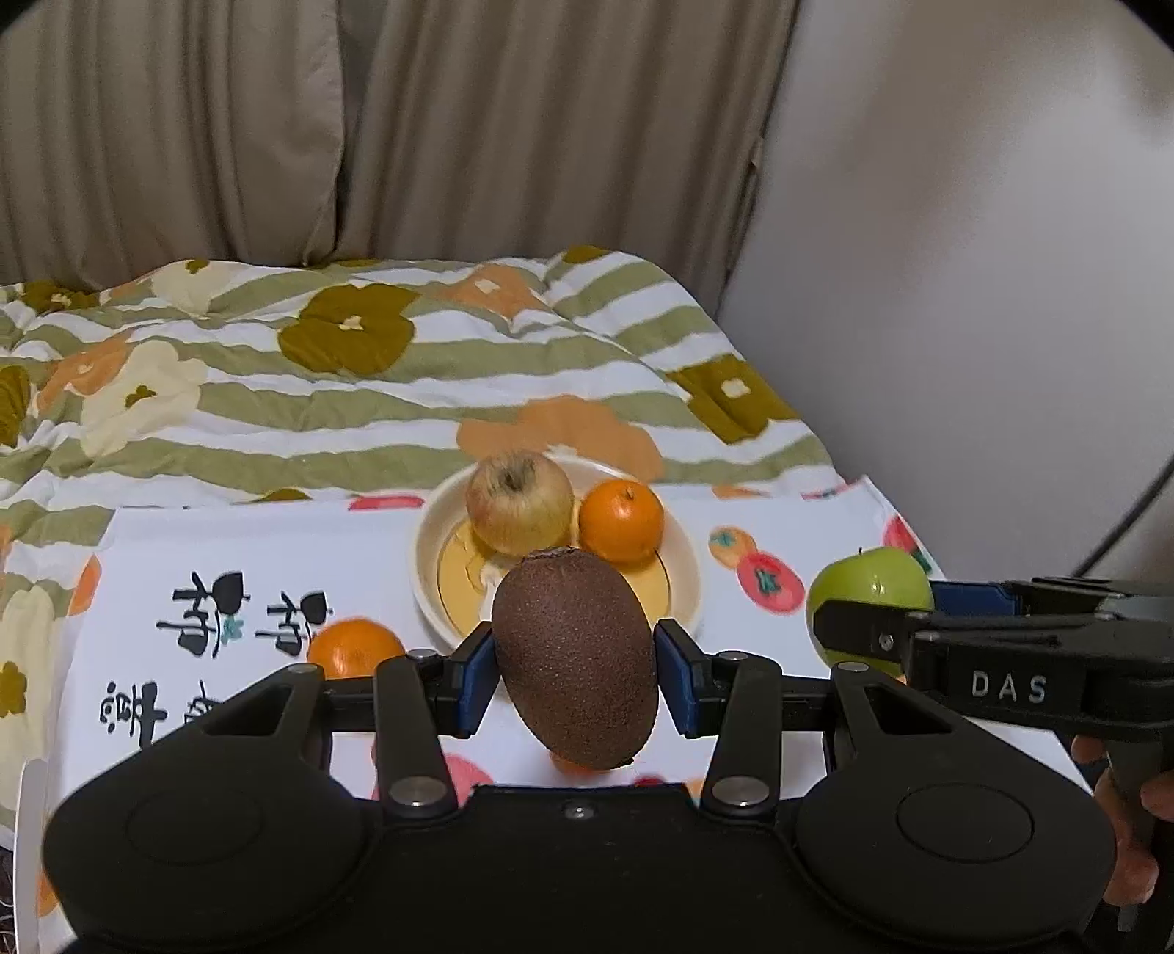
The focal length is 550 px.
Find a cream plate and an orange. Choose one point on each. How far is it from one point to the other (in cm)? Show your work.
Cream plate: pixel (458, 574), depth ~ 36.4 cm
Orange: pixel (621, 514), depth ~ 37.4 cm
Offset in the image plane ~ 11.8 cm
Depth offset = 37.4 - 36.4 = 1.0 cm
Straight-line distance = sqrt(offset in the image plane**2 + depth offset**2) = sqrt(11.8**2 + 1.0**2) = 11.8 cm
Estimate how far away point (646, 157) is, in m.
1.170
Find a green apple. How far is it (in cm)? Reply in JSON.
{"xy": [882, 577], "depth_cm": 17.9}
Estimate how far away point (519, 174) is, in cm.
113.3
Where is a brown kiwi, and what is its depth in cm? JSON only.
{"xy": [577, 660], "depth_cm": 13.5}
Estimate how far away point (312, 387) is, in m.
0.783
